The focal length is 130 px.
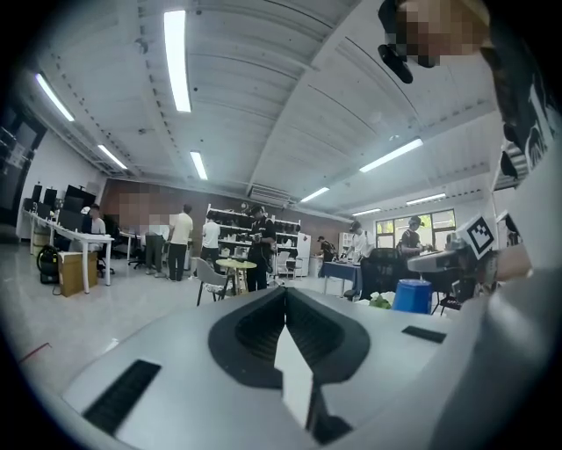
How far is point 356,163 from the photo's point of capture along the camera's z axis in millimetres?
2611

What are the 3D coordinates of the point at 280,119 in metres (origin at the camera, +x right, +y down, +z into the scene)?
(-0.040, -1.485, 1.598)

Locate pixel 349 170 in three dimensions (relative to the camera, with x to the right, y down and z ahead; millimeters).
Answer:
(1583, -1315, 2881)

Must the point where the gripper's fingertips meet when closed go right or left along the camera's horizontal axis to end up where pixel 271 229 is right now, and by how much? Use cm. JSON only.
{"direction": "left", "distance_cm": 19.5}

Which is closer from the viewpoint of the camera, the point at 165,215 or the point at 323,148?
the point at 323,148

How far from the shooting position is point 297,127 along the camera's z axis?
1.901 metres

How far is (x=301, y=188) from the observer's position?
4.200 m

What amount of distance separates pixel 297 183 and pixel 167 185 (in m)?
4.359

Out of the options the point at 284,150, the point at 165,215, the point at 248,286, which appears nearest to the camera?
the point at 248,286

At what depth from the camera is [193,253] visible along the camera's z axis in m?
3.669

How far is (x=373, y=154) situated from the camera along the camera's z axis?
2187mm

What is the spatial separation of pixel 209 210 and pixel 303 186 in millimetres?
2940

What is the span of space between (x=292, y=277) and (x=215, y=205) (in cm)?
356.0

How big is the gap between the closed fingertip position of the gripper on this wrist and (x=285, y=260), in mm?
3453

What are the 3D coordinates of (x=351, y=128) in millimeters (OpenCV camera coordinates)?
(1106, -1554, 1736)

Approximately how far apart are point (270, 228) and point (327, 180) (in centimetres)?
240.3

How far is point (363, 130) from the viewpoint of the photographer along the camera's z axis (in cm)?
170.6

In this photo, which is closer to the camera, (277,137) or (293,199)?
(277,137)

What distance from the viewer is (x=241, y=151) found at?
2592 millimetres

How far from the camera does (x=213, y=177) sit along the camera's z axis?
3804mm

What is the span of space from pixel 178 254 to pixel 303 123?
11.430ft

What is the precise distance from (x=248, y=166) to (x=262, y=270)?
2.553m

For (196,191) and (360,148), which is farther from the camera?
(196,191)

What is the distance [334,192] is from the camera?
4102 mm

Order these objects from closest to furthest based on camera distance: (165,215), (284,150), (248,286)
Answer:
(248,286) → (284,150) → (165,215)

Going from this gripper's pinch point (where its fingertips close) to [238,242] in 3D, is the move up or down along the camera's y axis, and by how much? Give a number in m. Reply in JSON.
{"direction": "down", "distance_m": 0.467}

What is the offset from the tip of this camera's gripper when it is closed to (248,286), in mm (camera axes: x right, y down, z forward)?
(-594, 1013, 1991)
